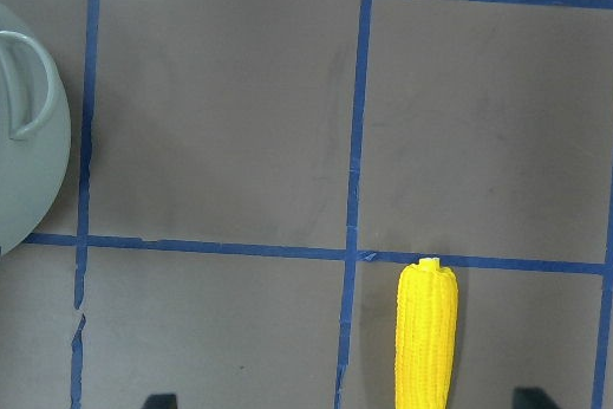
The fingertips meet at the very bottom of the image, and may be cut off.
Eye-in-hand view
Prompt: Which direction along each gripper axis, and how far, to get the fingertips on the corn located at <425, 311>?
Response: right: 8.8 centimetres, down: 5.9 centimetres and forward: 29.0 centimetres

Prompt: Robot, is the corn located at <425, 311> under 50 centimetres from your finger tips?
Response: yes

